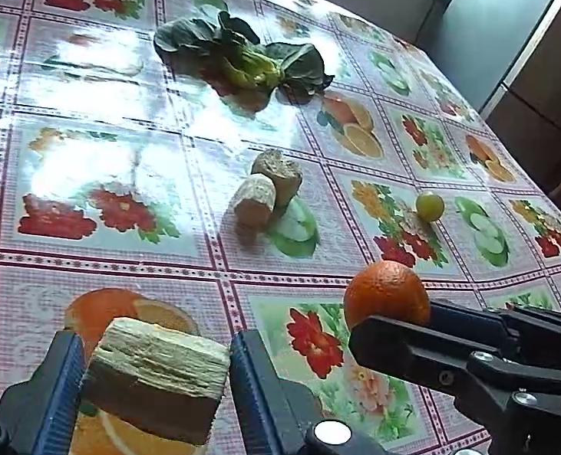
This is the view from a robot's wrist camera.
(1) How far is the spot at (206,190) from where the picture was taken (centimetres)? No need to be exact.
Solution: 30 cm
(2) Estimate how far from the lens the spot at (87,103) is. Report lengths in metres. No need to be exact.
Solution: 0.29 m
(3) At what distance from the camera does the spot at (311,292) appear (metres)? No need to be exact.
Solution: 0.28 m
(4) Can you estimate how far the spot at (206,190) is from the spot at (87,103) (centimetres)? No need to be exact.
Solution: 10 cm
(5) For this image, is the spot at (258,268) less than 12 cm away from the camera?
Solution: nope
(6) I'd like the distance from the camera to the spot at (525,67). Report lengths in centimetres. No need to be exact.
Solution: 137 cm
